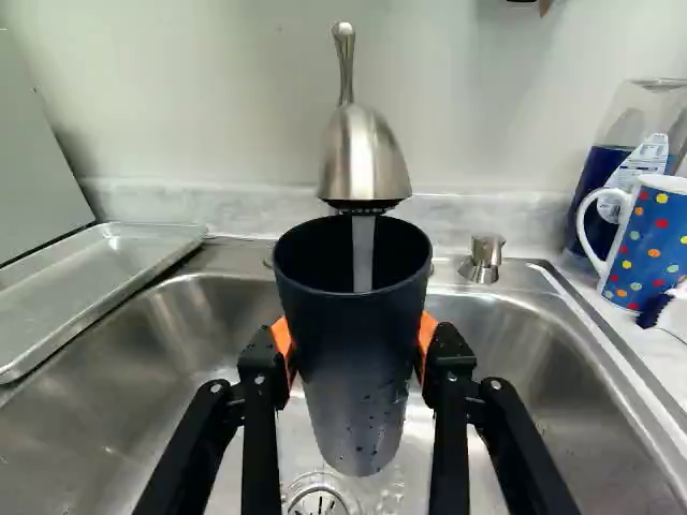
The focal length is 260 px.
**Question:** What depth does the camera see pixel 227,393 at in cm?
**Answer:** 12.1

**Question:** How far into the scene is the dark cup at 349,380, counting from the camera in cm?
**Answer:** 11.9

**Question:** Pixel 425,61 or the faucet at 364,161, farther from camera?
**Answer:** pixel 425,61

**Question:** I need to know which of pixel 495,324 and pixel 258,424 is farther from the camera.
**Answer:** pixel 495,324

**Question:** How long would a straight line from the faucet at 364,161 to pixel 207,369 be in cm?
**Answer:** 44.8

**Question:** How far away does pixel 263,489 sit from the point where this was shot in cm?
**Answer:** 8.2

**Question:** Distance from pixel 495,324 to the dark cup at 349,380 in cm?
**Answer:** 28.3

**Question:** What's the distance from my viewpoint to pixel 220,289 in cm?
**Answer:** 38.7

